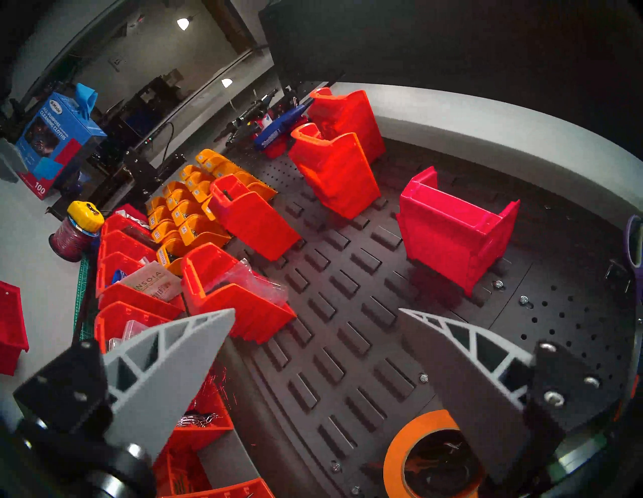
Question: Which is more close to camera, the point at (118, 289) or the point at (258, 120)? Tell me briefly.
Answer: The point at (118, 289).

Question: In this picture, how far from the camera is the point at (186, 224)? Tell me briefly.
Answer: 550 millimetres or so.

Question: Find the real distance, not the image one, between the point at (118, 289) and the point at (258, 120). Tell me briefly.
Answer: Estimated: 499 millimetres.

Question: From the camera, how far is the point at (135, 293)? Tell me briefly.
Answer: The point at (135, 293) sits about 388 millimetres away.

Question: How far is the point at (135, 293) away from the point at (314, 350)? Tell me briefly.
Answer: Roughly 320 millimetres in a straight line.

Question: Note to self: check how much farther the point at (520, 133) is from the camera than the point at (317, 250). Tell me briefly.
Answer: That's about 69 millimetres.

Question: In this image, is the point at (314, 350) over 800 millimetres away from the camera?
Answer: no

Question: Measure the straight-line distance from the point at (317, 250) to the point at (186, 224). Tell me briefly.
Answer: ~327 millimetres

